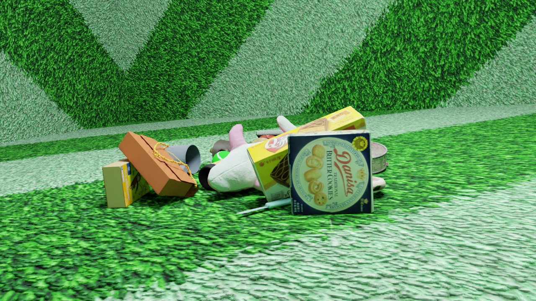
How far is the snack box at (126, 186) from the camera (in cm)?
86.1
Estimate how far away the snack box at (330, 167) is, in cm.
68.3
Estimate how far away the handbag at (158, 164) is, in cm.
85.6
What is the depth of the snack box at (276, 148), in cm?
76.1
